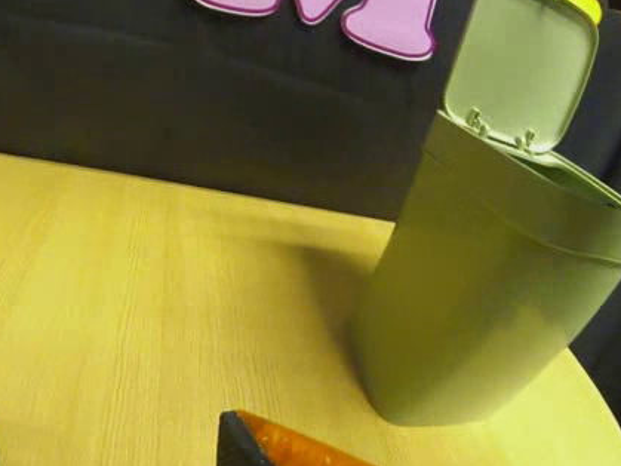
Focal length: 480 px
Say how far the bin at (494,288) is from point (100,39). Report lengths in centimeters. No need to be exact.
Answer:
That's roughly 56 centimeters.
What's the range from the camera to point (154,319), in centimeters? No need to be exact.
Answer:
Point (154,319) sits about 46 centimeters away.
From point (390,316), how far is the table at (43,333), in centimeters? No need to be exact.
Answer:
Roughly 34 centimeters.
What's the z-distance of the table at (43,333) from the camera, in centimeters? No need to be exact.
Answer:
It's roughly 38 centimeters from the lens.
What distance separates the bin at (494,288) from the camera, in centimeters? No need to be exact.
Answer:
The bin at (494,288) sits about 35 centimeters away.
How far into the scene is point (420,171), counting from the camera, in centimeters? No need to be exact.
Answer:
48 centimeters.
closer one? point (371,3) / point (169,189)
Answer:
Point (371,3), by the look of it.
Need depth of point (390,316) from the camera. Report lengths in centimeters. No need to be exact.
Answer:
Depth: 47 centimeters.
